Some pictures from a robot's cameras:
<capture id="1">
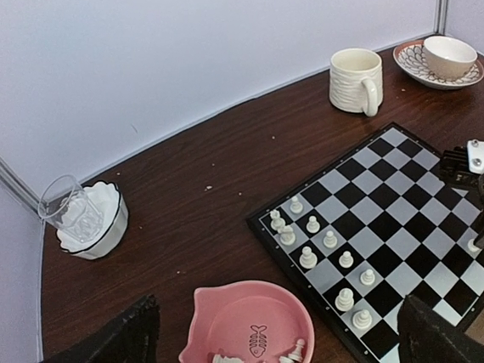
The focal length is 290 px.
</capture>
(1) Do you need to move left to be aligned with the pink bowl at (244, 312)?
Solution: yes
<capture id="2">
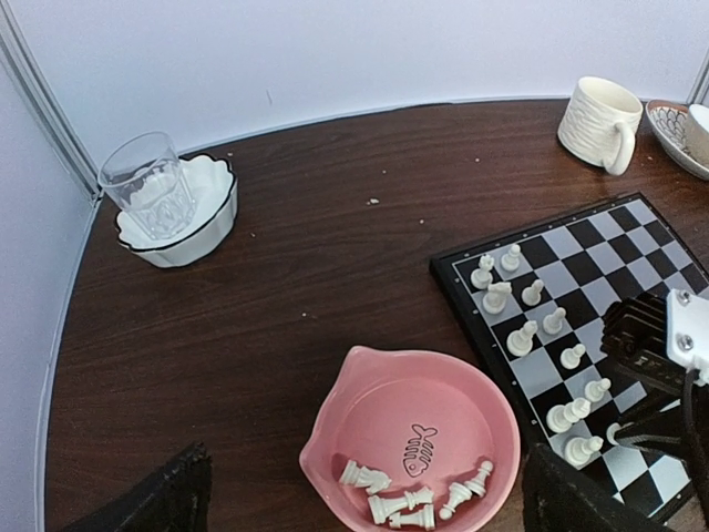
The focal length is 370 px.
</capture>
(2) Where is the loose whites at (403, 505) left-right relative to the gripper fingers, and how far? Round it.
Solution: right 1 inch
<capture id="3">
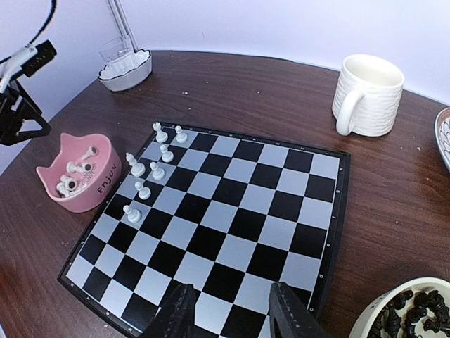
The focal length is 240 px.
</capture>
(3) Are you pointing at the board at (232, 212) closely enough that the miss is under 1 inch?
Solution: no
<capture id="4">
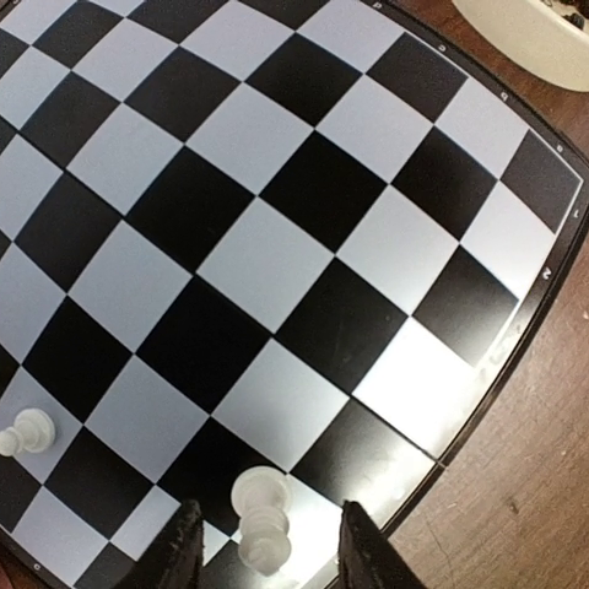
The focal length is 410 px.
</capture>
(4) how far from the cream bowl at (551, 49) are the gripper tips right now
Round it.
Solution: 8 inches
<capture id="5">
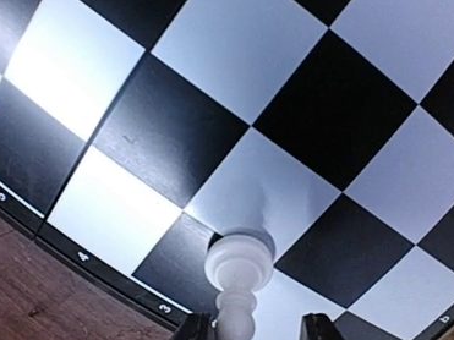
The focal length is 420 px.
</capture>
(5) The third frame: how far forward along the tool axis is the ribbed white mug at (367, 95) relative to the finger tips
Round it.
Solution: 8 inches
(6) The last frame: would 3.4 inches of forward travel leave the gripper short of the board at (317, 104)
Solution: no
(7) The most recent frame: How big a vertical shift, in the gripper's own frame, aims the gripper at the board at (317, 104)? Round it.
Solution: up 2 inches
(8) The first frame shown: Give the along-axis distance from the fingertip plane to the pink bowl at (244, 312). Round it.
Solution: 5 inches
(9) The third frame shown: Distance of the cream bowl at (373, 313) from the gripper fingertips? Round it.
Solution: 6 inches
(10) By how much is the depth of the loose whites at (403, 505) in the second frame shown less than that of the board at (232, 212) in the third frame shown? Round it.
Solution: 2 inches
